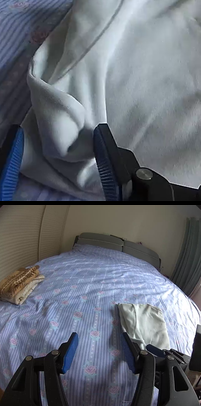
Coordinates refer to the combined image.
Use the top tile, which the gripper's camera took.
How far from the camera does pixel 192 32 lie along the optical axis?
0.167m

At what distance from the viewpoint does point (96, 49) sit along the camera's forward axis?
0.505ft

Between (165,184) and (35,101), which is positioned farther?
(35,101)

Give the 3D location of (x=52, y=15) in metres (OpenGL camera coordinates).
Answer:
(-0.045, 0.082, -0.210)

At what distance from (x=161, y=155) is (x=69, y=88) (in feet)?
0.224

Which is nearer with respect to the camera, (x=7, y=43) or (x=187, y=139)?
(x=187, y=139)

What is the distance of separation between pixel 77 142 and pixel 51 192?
0.113ft

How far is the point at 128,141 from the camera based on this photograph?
0.132m

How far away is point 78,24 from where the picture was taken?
166 millimetres

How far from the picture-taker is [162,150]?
12.8 cm

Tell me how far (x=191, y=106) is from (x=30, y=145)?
10.0 centimetres

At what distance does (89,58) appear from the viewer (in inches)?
5.93

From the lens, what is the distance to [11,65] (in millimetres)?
173

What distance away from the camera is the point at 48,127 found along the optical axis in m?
0.120

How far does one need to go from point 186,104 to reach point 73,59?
79 millimetres

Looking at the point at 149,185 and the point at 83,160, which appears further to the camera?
the point at 83,160

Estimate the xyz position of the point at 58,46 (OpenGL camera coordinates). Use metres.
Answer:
(-0.030, 0.039, -0.163)
